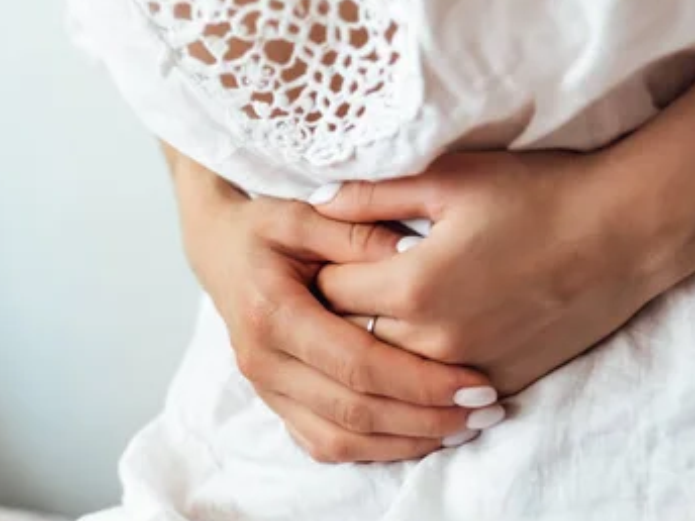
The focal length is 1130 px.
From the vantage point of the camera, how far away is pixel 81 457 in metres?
1.23

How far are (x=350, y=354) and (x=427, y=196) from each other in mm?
90

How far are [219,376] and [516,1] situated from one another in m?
0.33

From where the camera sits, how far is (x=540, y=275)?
1.67 feet

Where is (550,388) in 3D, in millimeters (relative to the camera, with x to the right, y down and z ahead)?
(95, 60, 526)

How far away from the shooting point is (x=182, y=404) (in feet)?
2.27

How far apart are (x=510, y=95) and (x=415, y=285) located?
4.0 inches

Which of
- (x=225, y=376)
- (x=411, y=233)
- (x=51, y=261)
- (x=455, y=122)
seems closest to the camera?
(x=455, y=122)

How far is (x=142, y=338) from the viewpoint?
3.65 ft

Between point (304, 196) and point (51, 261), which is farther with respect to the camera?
point (51, 261)

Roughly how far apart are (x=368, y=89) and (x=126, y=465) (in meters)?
0.31

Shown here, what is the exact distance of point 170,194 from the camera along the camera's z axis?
1.02 metres

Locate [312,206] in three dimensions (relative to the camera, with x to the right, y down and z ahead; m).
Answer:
(-0.02, -0.03, 0.57)

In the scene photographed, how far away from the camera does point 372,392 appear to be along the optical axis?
1.81 feet

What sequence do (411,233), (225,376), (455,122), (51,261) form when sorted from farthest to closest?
(51,261)
(225,376)
(411,233)
(455,122)

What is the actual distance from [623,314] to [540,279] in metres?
0.04

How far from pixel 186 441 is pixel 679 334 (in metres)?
0.31

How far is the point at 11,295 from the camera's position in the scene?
1181mm

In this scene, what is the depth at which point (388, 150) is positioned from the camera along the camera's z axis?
1.58 feet

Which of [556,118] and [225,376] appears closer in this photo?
[556,118]

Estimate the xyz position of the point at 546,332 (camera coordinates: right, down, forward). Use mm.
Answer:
(93, 33, 522)

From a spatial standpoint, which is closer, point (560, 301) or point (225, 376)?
point (560, 301)

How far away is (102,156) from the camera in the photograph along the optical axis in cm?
104
